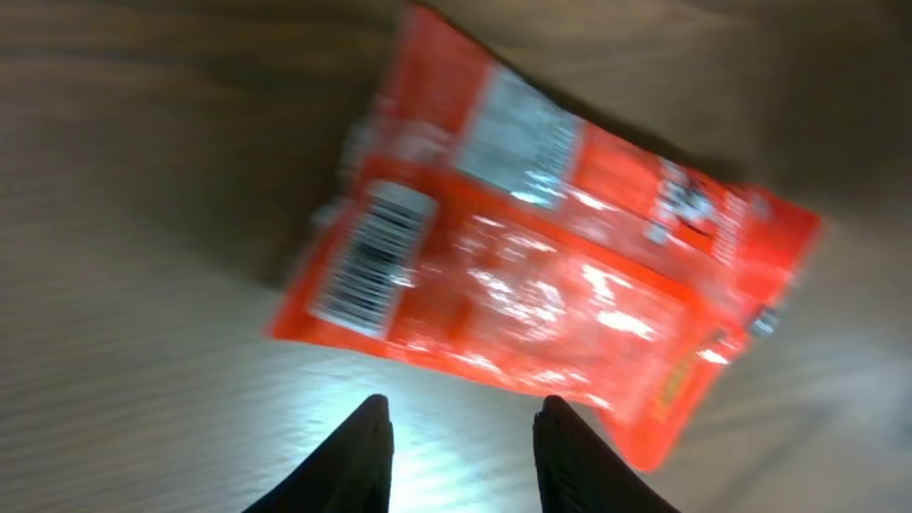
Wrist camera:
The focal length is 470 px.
(1) Leave the rightmost of the two items and take the other. Which one gets taken, the barcode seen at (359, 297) or the red pouch?
A) the barcode
B) the red pouch
Solution: A
(2) To crop this photo so the red pouch is cut out but the barcode stays in, which side should be trimmed: left or right?
A) left
B) right
Solution: B
